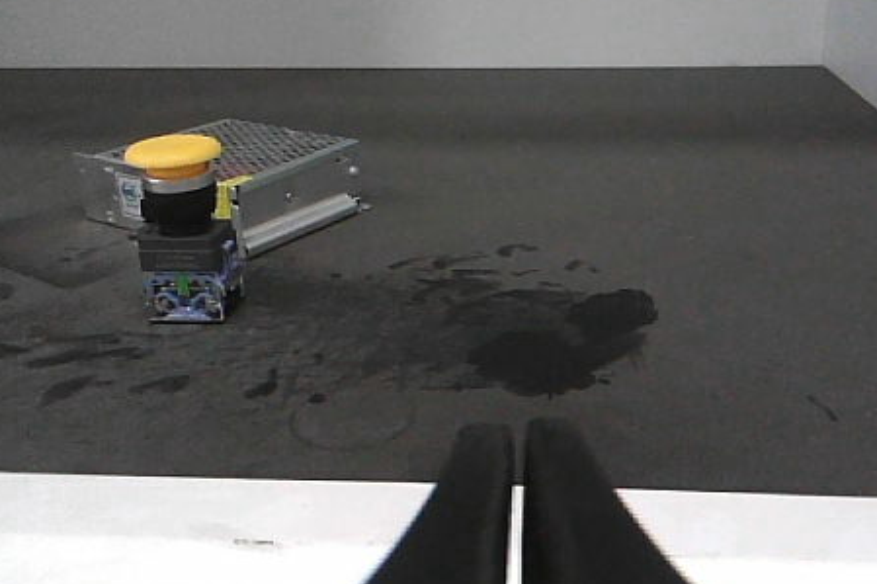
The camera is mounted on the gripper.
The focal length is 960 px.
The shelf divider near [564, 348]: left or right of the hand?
not in view

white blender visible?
no

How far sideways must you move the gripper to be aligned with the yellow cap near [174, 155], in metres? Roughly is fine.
left by 0.14 m

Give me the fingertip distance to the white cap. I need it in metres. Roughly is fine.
not in this picture

